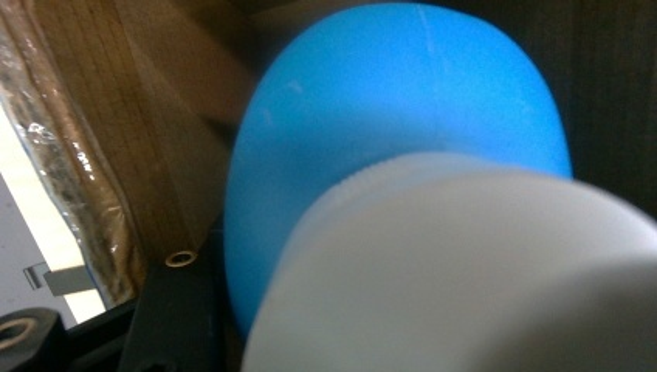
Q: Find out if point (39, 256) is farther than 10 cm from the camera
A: Yes.
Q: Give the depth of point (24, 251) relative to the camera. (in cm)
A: 26.2 cm.
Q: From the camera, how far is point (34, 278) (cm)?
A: 26.9 cm.
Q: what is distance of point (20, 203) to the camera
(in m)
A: 0.247 m.
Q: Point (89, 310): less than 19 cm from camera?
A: No.
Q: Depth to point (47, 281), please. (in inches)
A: 10.5 in.
